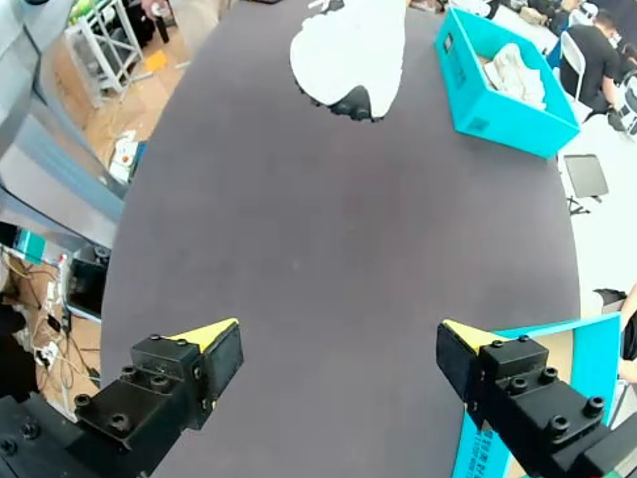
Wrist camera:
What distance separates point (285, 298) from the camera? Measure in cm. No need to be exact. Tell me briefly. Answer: Looks like 41 cm.
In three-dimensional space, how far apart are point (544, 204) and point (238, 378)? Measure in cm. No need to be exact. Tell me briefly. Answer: approx 70 cm
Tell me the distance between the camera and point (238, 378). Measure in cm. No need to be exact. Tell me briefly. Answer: 37 cm, roughly.
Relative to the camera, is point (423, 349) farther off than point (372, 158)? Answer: No
